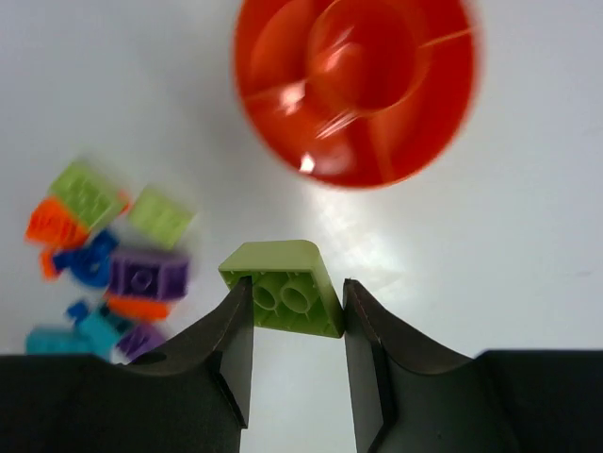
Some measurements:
**Question:** Is pixel (x=277, y=253) set back farther from the camera than pixel (x=151, y=47)?
**Answer:** Nope

**Question:** From this vantage point, how far off is pixel (x=334, y=433)? No need to be exact.
**Answer:** 0.37 metres

**Question:** Find out if pixel (x=495, y=18) is farther than 0.4 metres from the camera
**Answer:** Nope

**Question:** between pixel (x=109, y=63) and pixel (x=587, y=320) which is further from camera
**Answer:** Pixel (x=587, y=320)

**Question:** How much distance separates the camera from pixel (x=358, y=177)? No need to be exact.
**Answer:** 0.24 metres

